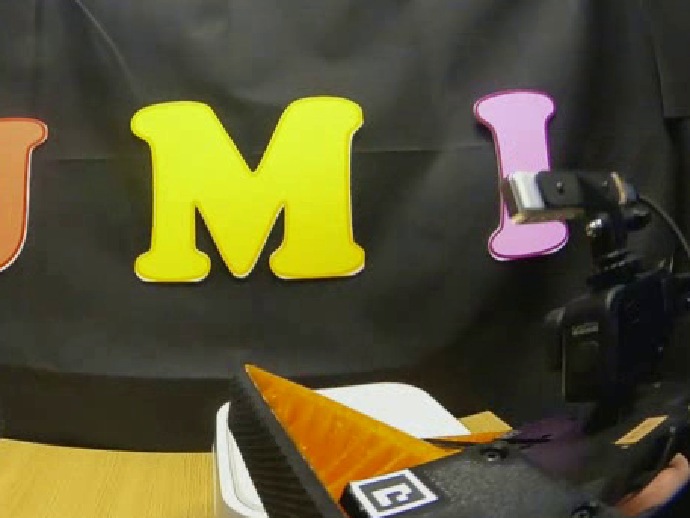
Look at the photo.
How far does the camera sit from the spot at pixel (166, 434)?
67.3 cm.

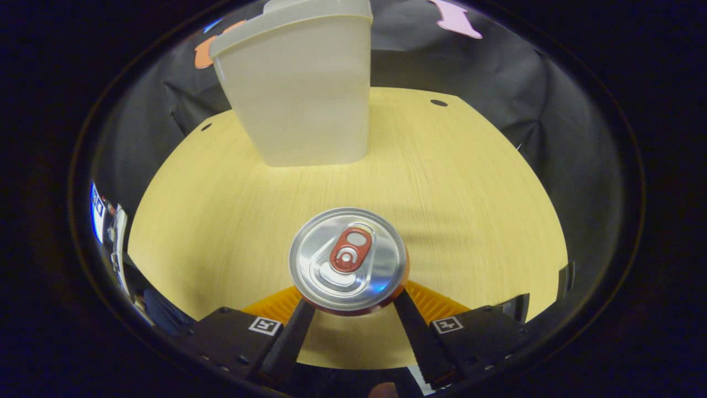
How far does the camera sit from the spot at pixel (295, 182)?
24.5 cm.

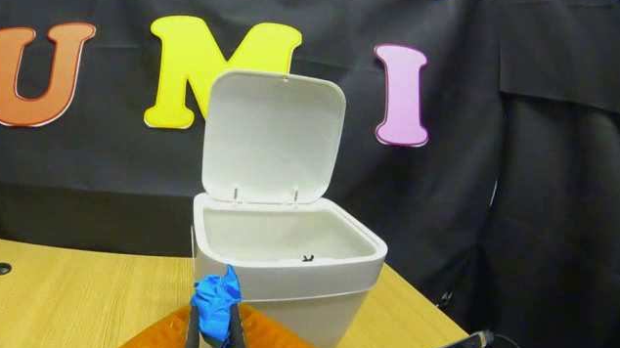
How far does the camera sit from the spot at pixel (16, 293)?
34.2 cm.

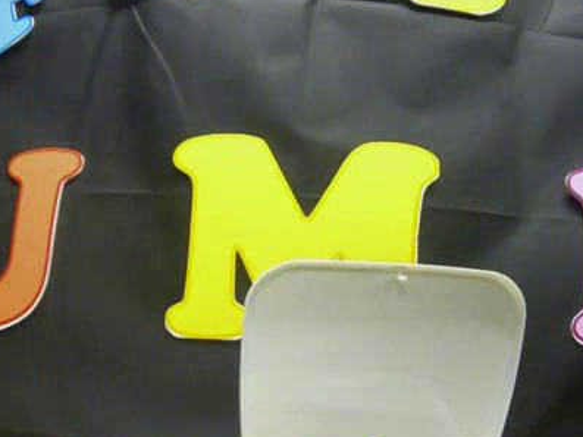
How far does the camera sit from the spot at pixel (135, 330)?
49.4 cm.

